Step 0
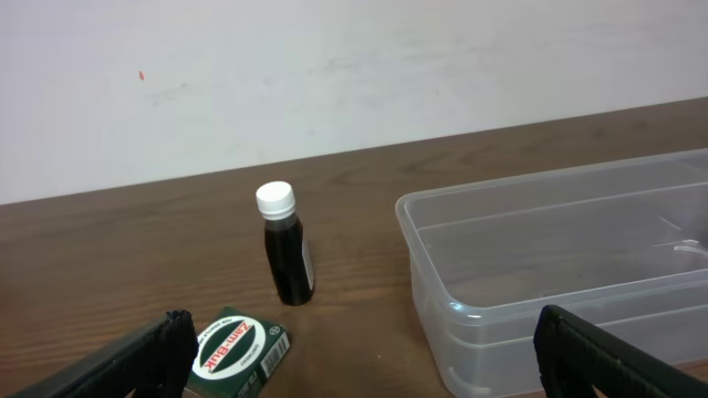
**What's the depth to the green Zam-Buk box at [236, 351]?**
27.5 cm.

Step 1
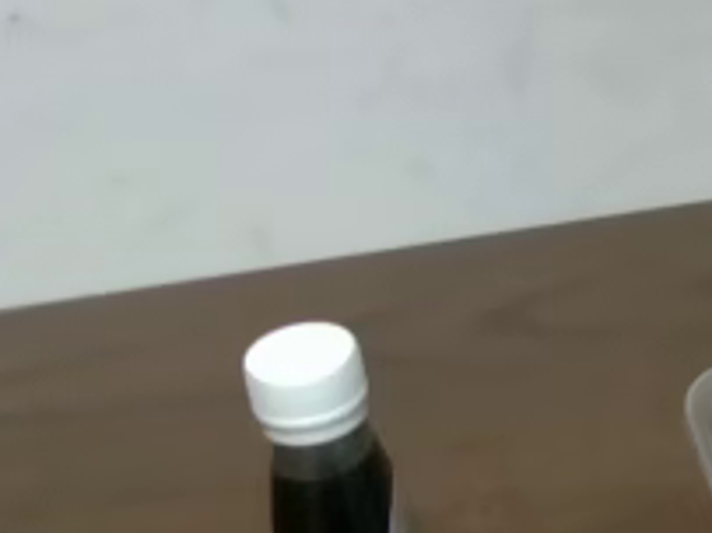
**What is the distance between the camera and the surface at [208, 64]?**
59.5 cm.

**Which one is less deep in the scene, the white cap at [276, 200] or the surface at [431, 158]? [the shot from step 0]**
The white cap at [276, 200].

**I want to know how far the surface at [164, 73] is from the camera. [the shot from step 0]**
52.3 cm.

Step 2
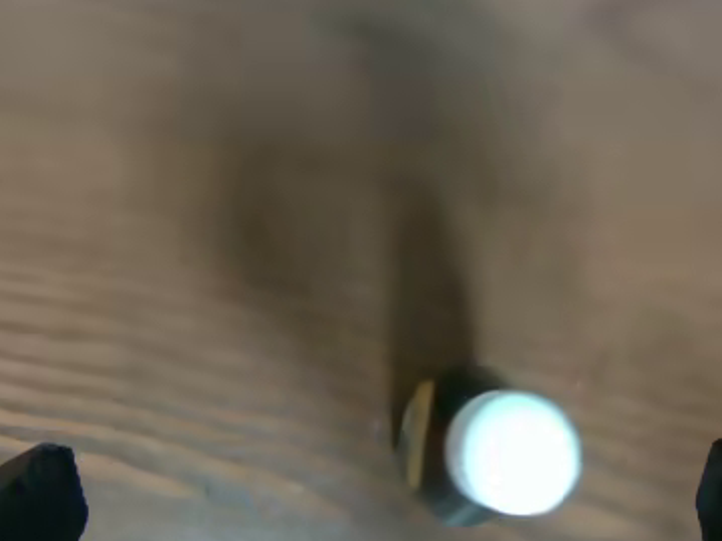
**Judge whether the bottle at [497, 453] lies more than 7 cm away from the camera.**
Yes.

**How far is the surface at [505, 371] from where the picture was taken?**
27.9 cm.

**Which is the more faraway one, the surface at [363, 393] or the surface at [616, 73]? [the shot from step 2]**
The surface at [616, 73].

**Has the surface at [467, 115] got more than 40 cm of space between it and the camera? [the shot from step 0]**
Yes.

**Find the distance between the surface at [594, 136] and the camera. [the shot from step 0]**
60.5 cm.

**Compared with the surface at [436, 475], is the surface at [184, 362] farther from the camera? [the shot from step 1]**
Yes.

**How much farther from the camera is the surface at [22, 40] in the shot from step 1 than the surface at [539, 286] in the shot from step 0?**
26.0 cm.

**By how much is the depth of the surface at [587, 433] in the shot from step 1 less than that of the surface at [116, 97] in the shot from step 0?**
8.2 cm.

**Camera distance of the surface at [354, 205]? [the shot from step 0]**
48.5 cm.

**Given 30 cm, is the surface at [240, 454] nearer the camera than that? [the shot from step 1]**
No.

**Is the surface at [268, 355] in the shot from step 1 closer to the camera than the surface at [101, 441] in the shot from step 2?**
No.

